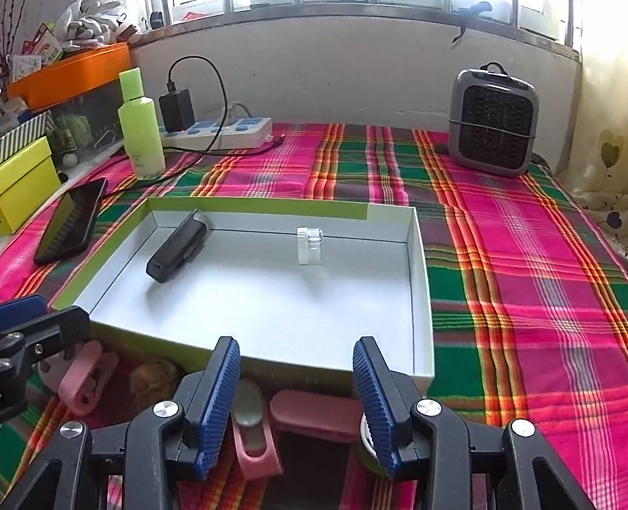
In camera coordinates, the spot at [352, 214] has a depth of 25.6 cm.
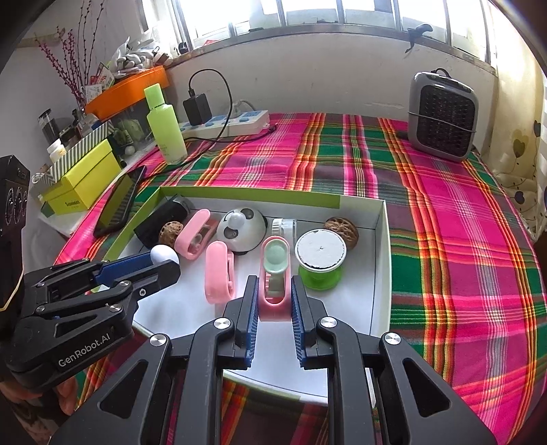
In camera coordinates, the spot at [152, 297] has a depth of 16.5 cm.
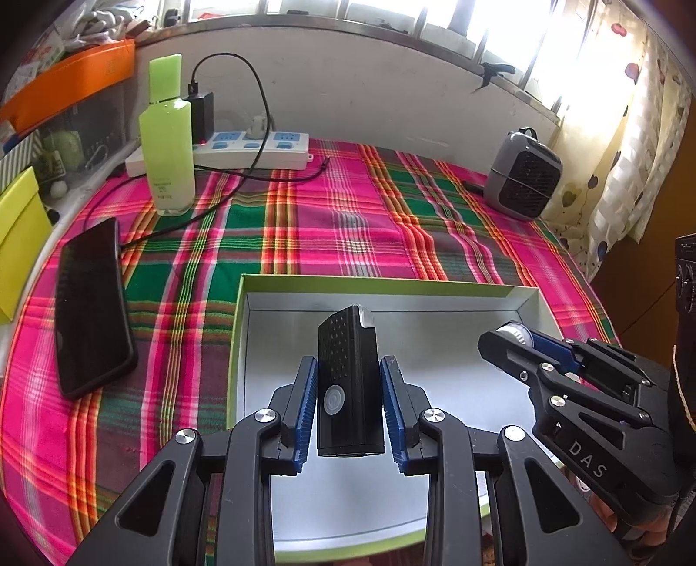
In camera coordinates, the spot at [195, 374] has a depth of 13.7 cm.
